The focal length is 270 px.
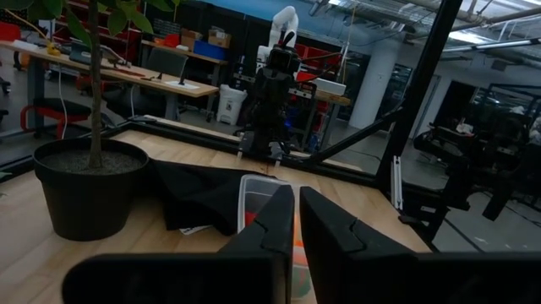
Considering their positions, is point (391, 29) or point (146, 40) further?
point (391, 29)

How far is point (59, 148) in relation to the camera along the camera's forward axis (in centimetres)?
34.5

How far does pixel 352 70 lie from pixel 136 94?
12.148ft

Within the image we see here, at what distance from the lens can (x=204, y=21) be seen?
11.830ft

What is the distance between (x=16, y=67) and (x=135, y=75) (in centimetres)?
189.4

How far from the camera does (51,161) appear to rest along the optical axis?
323 millimetres

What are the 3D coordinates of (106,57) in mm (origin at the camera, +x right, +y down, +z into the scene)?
(-1376, -797, 2242)

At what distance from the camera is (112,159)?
35.8 centimetres

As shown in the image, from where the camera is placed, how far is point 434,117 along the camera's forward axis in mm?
4827

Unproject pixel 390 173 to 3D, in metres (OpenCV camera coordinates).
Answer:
(0.343, 0.056, 0.790)

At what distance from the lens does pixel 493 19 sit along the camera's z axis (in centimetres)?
409.4

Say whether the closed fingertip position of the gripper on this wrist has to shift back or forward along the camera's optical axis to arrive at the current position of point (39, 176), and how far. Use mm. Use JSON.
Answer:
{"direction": "forward", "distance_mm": 189}

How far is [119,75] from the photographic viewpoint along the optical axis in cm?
218.0

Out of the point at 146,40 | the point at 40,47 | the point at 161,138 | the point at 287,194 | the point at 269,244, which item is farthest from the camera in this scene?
the point at 146,40

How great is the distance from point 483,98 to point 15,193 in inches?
230.70

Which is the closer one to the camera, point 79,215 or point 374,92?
point 79,215

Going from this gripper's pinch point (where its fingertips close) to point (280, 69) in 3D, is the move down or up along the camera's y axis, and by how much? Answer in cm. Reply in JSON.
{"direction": "up", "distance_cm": 19.7}

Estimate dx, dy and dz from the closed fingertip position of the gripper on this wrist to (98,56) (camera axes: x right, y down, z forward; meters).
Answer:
(-0.206, -0.130, 0.196)

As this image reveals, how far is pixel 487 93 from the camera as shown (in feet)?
15.001

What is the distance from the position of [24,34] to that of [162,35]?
1.631m

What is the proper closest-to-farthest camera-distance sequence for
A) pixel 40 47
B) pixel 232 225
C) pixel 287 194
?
pixel 287 194, pixel 232 225, pixel 40 47

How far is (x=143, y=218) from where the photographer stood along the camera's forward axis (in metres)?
0.410

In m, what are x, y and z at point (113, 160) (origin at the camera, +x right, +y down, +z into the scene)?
(-0.208, 0.009, 0.357)

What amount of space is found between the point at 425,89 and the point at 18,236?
0.855m

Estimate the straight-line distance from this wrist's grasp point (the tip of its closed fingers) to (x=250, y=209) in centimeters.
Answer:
35.7

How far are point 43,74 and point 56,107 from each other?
316 mm

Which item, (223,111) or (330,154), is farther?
(223,111)
